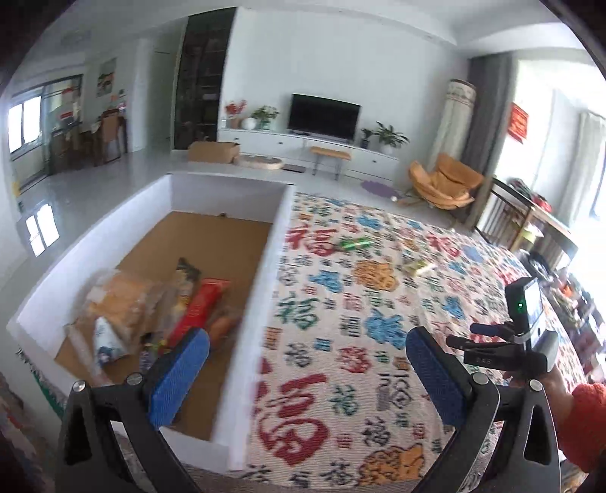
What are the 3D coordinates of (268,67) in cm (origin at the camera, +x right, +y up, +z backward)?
(-48.8, 249.5, -221.6)

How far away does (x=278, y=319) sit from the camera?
32.3 centimetres

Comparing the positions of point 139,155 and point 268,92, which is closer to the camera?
point 268,92

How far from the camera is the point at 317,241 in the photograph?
1.641ft

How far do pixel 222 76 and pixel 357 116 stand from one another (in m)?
1.857

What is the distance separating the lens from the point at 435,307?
38.9 centimetres

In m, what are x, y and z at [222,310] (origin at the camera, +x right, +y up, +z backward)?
(-0.120, -0.070, -0.312)

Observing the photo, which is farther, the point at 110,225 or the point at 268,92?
the point at 268,92

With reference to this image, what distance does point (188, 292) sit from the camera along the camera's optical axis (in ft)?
0.979

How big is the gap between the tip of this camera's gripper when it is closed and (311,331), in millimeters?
195

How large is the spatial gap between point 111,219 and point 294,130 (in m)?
2.890

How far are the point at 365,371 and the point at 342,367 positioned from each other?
1.27 inches

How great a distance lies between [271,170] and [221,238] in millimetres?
2338

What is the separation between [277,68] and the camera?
7.293 feet

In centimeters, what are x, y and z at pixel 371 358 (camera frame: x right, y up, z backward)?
(8.9, -13.3, -29.1)

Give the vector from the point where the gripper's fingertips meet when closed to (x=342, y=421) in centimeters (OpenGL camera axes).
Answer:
(4.0, -14.6, -8.5)

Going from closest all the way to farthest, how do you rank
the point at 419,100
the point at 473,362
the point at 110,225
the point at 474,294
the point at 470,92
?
1. the point at 473,362
2. the point at 110,225
3. the point at 474,294
4. the point at 470,92
5. the point at 419,100

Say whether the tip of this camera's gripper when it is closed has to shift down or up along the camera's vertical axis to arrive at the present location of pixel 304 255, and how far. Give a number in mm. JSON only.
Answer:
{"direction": "up", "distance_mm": 44}

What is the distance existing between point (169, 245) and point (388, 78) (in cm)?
313.0

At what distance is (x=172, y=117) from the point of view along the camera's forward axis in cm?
252.4

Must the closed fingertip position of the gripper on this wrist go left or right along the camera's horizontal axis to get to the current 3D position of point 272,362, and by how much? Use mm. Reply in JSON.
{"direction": "left", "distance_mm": 41}

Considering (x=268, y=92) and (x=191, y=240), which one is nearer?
(x=191, y=240)

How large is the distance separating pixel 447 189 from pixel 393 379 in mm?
2334

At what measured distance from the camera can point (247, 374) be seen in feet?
0.501

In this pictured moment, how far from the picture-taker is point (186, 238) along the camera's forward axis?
43.1 cm

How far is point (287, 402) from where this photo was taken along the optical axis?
227mm

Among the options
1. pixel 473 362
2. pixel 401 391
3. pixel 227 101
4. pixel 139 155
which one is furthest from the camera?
pixel 139 155
